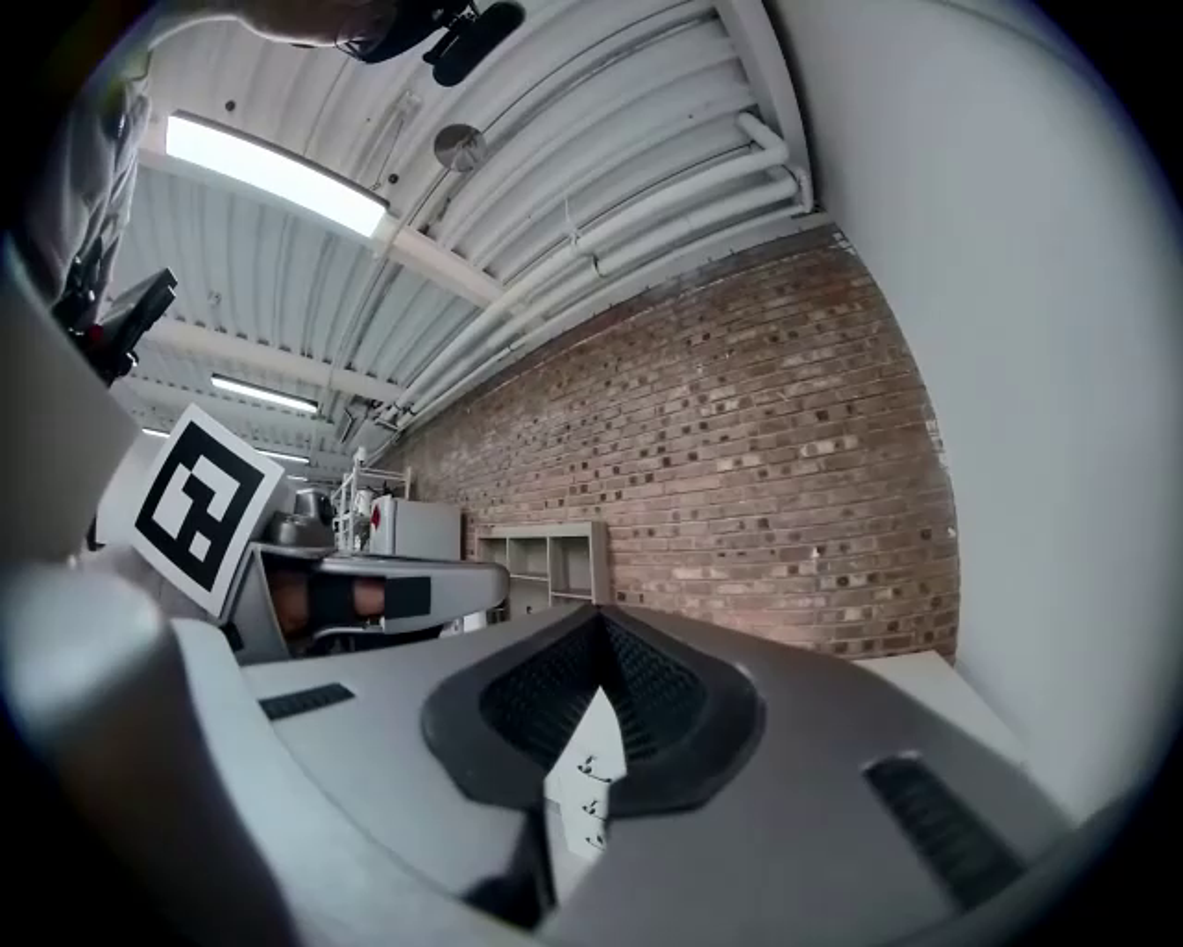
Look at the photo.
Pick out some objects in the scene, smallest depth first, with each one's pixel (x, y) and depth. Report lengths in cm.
1. white cabinet: [398, 528], 154.1 cm
2. white metal rack: [352, 522], 220.6 cm

